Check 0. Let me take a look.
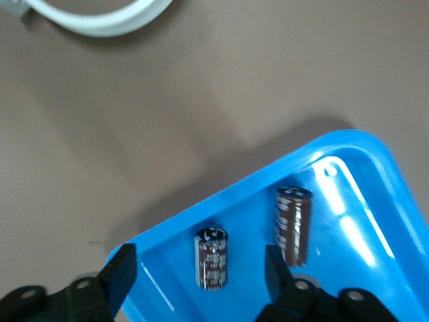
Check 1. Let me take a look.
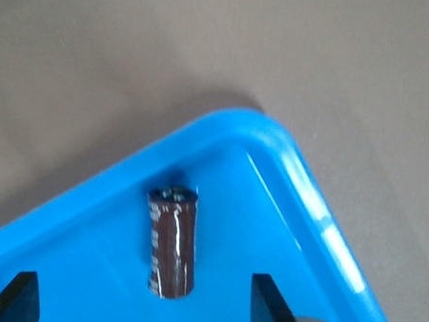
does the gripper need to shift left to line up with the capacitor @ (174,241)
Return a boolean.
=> False
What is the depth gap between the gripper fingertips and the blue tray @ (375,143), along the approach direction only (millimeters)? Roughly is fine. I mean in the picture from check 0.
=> 24
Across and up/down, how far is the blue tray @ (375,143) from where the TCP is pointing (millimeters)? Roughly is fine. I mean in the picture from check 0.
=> right: 122, up: 74
